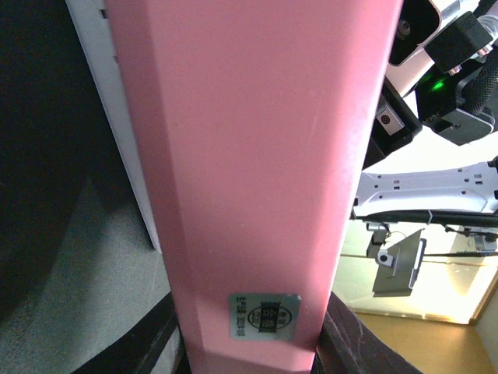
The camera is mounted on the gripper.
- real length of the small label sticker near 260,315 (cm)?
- 1.4 cm
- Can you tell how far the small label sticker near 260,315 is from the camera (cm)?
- 6.5 cm
